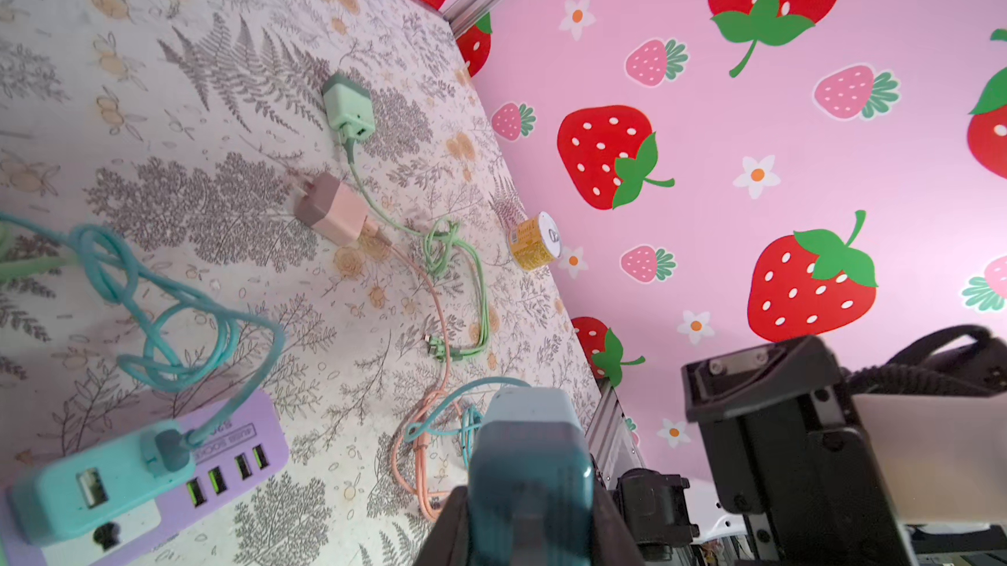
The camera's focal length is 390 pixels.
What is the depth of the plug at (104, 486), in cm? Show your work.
Real span ~ 2.6 cm
Edge pixels: (89, 449), (117, 518)
Span in the image = sqrt((117 - 89)**2 + (518 - 449)**2) = 74 px
Distance from the camera = focal length * real span / span in the image = 390 * 2.6 / 74 = 13.7 cm
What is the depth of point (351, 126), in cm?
38.0
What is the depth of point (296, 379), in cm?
28.3
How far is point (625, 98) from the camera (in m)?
0.67
